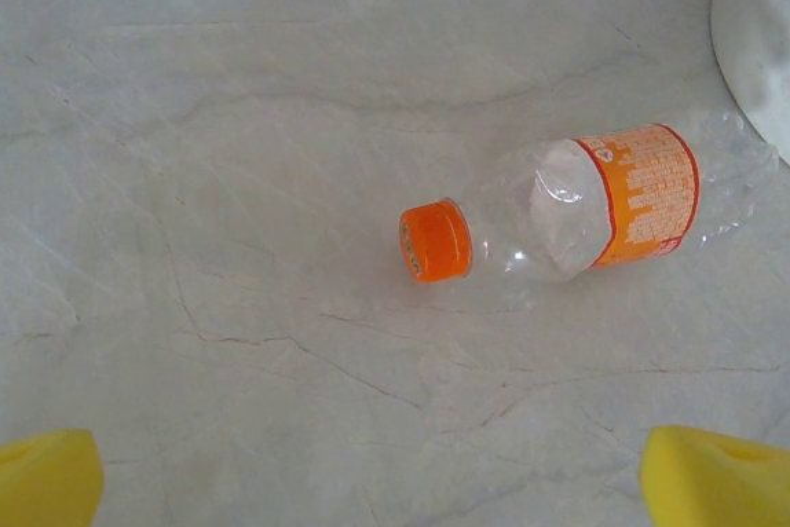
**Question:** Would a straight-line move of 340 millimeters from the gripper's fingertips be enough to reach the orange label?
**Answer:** Yes.

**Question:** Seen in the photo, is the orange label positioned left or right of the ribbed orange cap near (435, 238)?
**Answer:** Right.

